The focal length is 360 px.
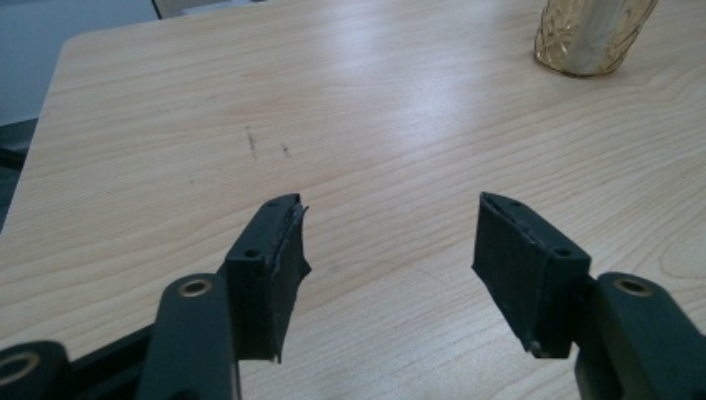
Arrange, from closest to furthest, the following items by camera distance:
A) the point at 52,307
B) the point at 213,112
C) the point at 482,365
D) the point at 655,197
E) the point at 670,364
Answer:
the point at 670,364 → the point at 482,365 → the point at 52,307 → the point at 655,197 → the point at 213,112

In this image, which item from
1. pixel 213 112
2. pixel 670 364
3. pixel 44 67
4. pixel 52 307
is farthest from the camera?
pixel 44 67

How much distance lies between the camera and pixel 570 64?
293mm

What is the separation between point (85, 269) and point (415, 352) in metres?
0.172

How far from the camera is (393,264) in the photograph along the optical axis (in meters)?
0.182

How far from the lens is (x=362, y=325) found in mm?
161

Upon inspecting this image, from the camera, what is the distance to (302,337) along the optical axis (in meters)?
0.158

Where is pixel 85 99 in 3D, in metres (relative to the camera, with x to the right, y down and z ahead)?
(-0.228, -0.086, 0.305)

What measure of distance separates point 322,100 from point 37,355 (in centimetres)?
25.7

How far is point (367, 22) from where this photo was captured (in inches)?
15.46

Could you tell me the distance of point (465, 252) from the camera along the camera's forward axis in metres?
0.185

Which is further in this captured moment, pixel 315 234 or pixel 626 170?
pixel 626 170

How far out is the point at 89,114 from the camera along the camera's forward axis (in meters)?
0.289

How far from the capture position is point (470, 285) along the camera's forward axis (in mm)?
172

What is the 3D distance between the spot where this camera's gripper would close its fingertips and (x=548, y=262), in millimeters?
51

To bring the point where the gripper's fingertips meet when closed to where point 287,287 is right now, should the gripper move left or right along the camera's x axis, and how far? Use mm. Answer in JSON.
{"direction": "left", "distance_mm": 26}

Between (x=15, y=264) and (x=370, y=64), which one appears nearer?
(x=15, y=264)

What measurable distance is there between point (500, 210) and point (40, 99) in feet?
5.153

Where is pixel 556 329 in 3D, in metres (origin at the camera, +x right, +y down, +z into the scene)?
(0.043, 0.027, 0.075)

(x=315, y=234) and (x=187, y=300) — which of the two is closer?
(x=187, y=300)

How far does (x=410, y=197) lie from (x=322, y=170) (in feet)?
0.195

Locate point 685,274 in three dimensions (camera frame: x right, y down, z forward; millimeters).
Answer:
(159, 35, 172)

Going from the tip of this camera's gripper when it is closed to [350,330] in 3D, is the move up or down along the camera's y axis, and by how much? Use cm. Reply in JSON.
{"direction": "down", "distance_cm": 5.0}

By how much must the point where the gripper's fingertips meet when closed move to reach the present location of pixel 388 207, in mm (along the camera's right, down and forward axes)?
(11, -3, 95)

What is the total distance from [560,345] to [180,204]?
0.206 metres

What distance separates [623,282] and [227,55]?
36.7 cm

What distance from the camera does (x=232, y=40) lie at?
37.4 cm
